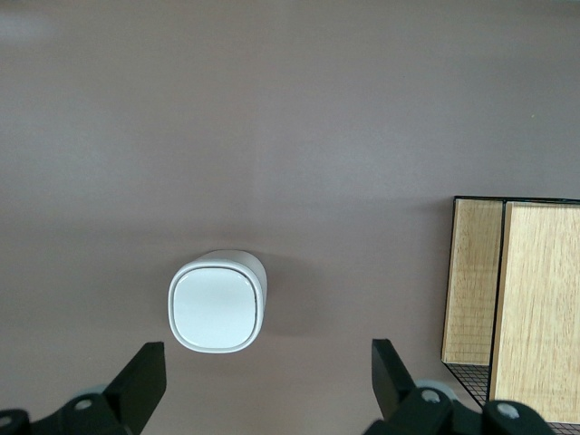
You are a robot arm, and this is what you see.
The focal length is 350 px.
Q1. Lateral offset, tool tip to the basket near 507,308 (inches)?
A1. Something like 10.8 in to the right.

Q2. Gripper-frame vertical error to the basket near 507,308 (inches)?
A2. The TCP, moving up or down in the tool frame to center on the basket near 507,308, needs to go 3.7 in down.

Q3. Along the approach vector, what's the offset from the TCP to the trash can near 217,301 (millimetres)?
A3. Around 321 mm to go.

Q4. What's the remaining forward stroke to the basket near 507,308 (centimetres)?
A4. 26.7 cm in the pointing direction.

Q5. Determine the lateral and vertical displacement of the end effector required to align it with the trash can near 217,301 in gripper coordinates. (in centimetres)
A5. It's 9.8 cm to the left and 10.5 cm down in the gripper's frame.

